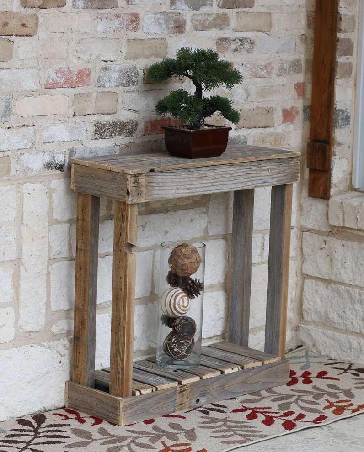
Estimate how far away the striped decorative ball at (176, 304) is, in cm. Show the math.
Edges: (159, 302), (190, 302)
Real size ~ 11.9 cm
Apparent size = 190 - 159 = 31 px
Focal length ~ 1290 px
Distance = focal length * real size / apparent size = 1290 * 11.9 / 31 = 495.2 cm
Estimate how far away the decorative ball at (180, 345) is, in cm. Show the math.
Edges: (163, 342), (191, 350)
Real size ~ 11.6 cm
Apparent size = sqrt((191 - 163)**2 + (350 - 342)**2) = 29 px
Distance = focal length * real size / apparent size = 1290 * 11.6 / 29 = 516.0 cm
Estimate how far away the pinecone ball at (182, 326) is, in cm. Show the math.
Edges: (171, 326), (196, 326)
Real size ~ 9.7 cm
Apparent size = 196 - 171 = 25 px
Distance = focal length * real size / apparent size = 1290 * 9.7 / 25 = 500.5 cm
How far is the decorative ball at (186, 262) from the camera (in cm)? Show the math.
Edges: (184, 243), (184, 276)
Real size ~ 13.1 cm
Apparent size = 276 - 243 = 33 px
Distance = focal length * real size / apparent size = 1290 * 13.1 / 33 = 512.1 cm
